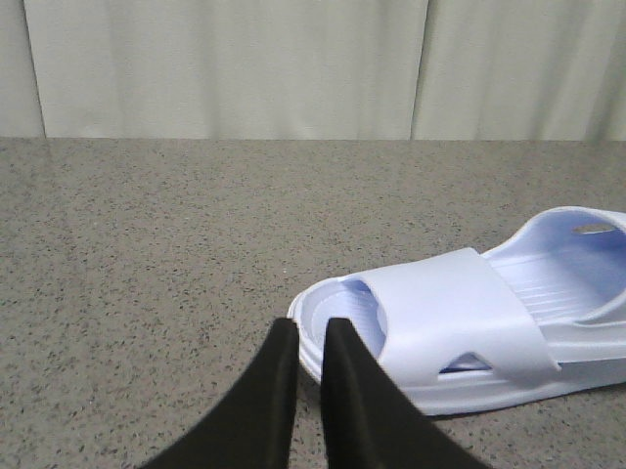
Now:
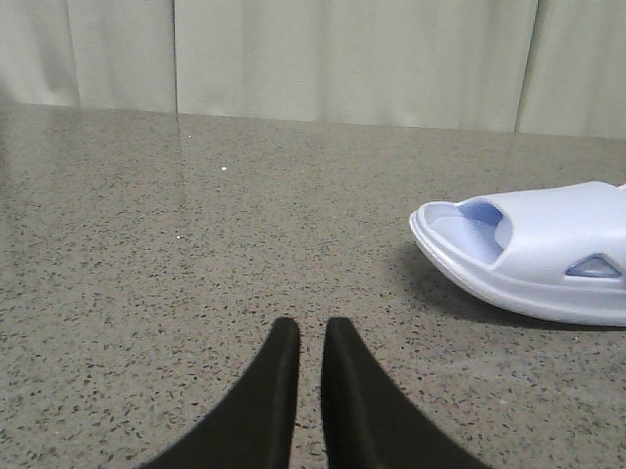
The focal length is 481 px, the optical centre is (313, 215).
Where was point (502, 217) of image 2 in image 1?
[379, 305]
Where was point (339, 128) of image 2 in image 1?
[233, 146]
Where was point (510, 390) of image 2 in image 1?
out of view
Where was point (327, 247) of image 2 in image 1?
[207, 334]
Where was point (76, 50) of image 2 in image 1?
out of view
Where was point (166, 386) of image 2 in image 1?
out of view
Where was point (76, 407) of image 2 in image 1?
out of view
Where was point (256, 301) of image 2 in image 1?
[119, 438]
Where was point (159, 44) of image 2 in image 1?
[13, 62]
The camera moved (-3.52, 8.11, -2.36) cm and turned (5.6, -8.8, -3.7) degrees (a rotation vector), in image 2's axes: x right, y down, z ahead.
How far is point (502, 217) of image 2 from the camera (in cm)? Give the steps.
Same point in image 1: (379, 305)
Lens distortion: small
Without the rotation = (379, 305) rotated by (-5.6, 8.8, 3.7) degrees = (451, 366)
Parallax in y = 366 - 217 = 149 px
Pixels from centre = 366 - 215 = 151 px
Depth = (focal length * move down - pixels from centre * move ahead) / parallax = (481 * 8.11 - 151 * (-2.36)) / 149 = (3900.91 - (-356.36)) / 149 = 4257.27 / 149 = 28.6 cm
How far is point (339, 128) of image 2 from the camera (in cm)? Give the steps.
Same point in image 1: (233, 146)
Lens distortion: small
Without the rotation = (233, 146) rotated by (-5.6, 8.8, 3.7) degrees = (311, 192)
Parallax in y = 192 - 128 = 64 px
Pixels from centre = 192 - 215 = -23 px
Depth = (focal length * move down - pixels from centre * move ahead) / parallax = (481 * 8.11 - (-23) * (-2.36)) / 64 = (3900.91 - 54.28) / 64 = 3846.63 / 64 = 60.1 cm
